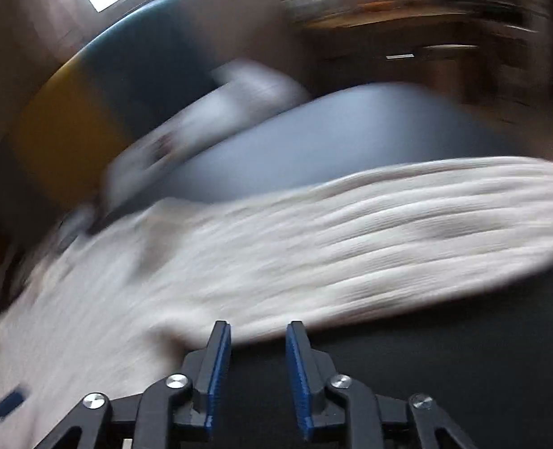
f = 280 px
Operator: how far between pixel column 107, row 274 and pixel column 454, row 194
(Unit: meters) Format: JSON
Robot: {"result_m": 0.346}
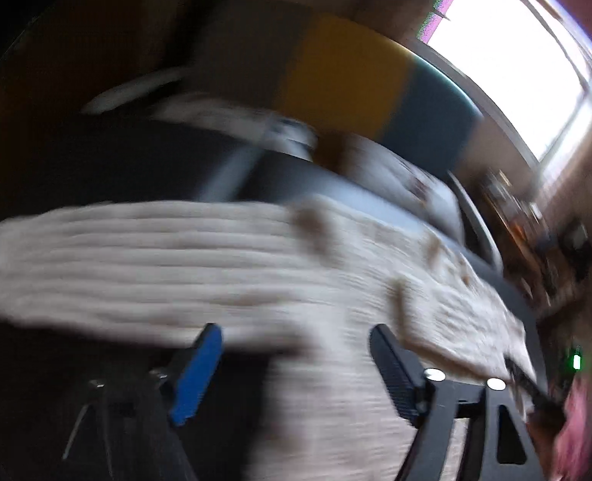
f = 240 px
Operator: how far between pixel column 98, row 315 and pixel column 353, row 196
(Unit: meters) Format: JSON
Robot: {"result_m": 0.321}
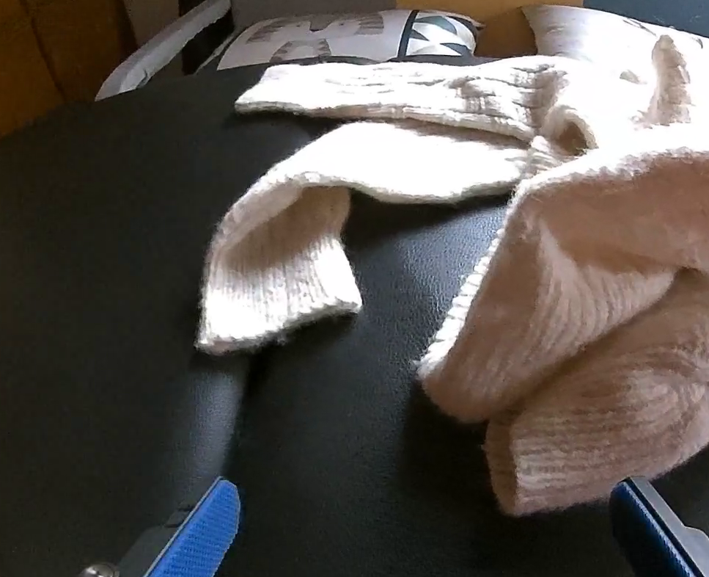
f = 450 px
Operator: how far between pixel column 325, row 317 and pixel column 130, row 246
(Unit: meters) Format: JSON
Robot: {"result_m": 0.170}
